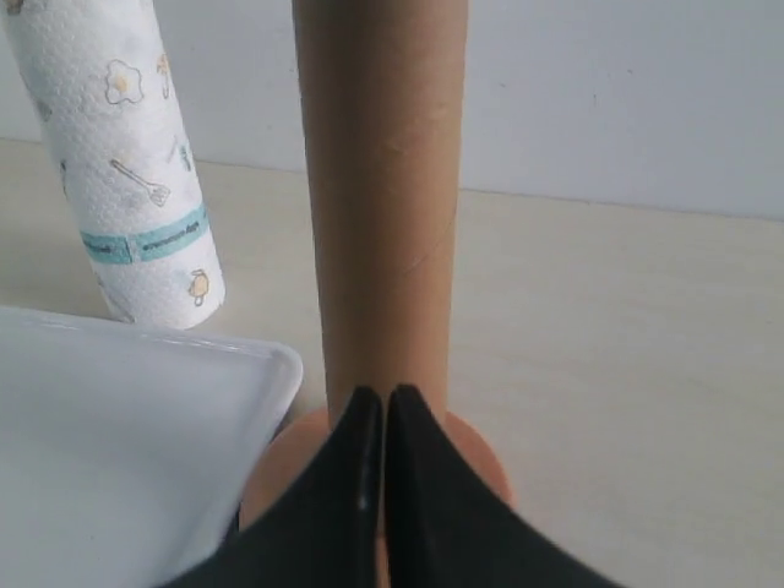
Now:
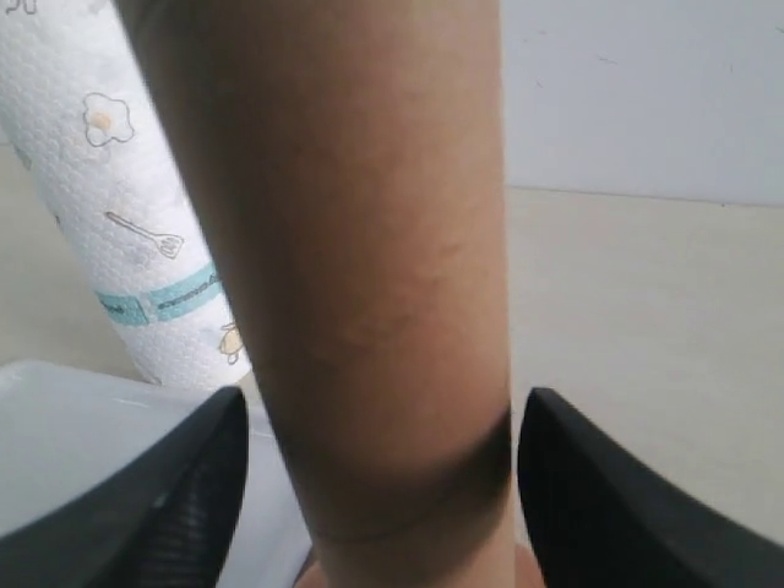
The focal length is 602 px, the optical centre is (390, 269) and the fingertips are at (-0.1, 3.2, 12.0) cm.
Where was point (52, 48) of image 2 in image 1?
[90, 20]
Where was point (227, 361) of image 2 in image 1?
[194, 303]
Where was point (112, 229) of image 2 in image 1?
[113, 176]
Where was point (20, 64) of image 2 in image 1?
[62, 31]
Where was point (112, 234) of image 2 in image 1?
[113, 180]
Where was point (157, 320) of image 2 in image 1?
[140, 260]
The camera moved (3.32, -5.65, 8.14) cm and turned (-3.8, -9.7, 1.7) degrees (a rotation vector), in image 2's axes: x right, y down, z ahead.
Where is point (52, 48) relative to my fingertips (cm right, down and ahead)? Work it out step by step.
In image 1: (90, 20)
Lens distortion: small
Corrected for the turn = (90, 20) rotated by (3.8, 9.7, -1.7) degrees = (195, -2)
Disparity in x = 195 - 52 = 143 px
Pixels from centre = 195 - 390 = -195 px
Depth = (focal length * move right - pixels from centre * move ahead) / disparity = (602 * 3.32 - (-195) * 8.14) / 143 = (1998.64 - (-1587.3)) / 143 = 3585.94 / 143 = 25.1 cm
Right of the camera: about -13.9 cm
Down from the camera: about -9.1 cm
From the fingertips = (right, down, depth) - fingertips = (-13.9, -9.1, 25.1) - (-0.1, 3.2, 12.0) = (-13.8, -12.3, 13.1) cm
Between the fingers? no
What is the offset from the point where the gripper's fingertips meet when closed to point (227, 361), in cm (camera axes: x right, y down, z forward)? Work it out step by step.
In image 1: (194, 303)
Lens distortion: small
Corrected for the turn = (194, 303) rotated by (3.8, 9.7, -1.7) degrees = (303, 266)
Disparity in y = 266 - 361 = -95 px
Pixels from centre = 266 - 269 = -3 px
Depth = (focal length * move down - pixels from centre * move ahead) / disparity = (602 * (-5.65) - (-3) * 8.14) / (-95) = (-3401.3 - (-24.42)) / (-95) = -3376.88 / (-95) = 35.5 cm
Right of the camera = (x - centre x) * depth / focal length = (227 - 390) * 35.5 / 602 = -9.6 cm
Down from the camera = (y - centre y) * depth / focal length = (361 - 269) * 35.5 / 602 = 5.4 cm
From the fingertips = (right, down, depth) - fingertips = (-9.6, 5.4, 35.5) - (-0.1, 3.2, 12.0) = (-9.5, 2.2, 23.5) cm
Between the fingers? no
